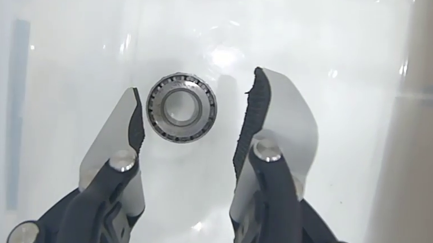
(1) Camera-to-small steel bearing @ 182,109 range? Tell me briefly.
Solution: The camera is 0.145 metres from the small steel bearing @ 182,109.
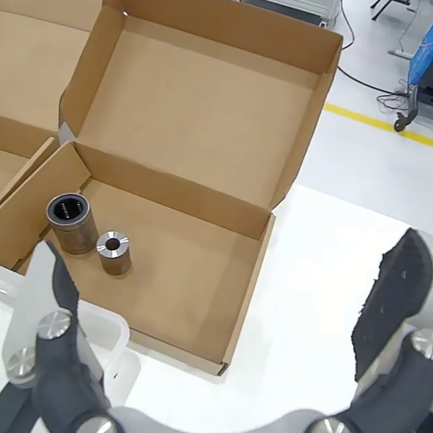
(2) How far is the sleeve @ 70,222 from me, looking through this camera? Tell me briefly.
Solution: 0.376 metres.
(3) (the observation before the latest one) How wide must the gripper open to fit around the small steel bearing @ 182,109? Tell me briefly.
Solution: Approximately 0.037 metres.
